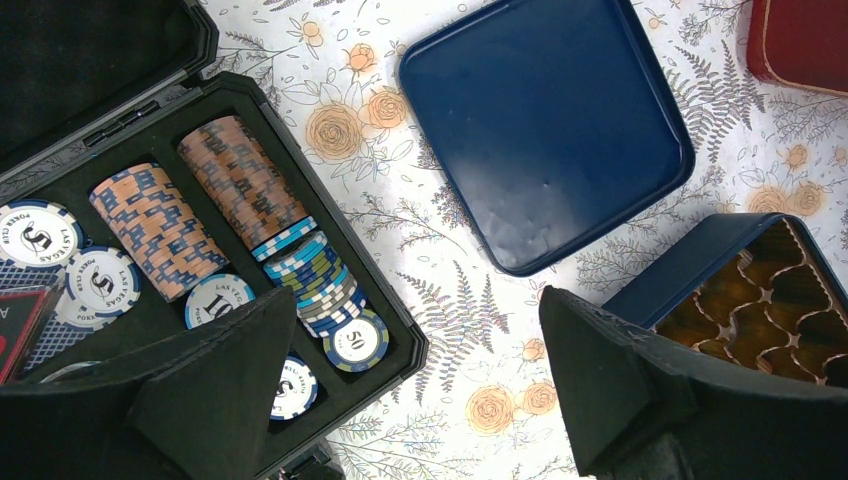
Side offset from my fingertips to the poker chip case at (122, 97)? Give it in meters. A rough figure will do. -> Left by 0.16m
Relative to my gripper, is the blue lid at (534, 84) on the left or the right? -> Right
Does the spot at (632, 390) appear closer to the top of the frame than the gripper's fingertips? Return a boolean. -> False
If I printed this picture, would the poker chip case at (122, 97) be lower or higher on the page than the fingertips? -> Higher
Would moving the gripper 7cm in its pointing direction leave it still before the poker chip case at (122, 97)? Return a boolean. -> True
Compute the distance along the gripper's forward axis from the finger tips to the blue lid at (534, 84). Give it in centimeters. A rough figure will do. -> Approx. 22cm
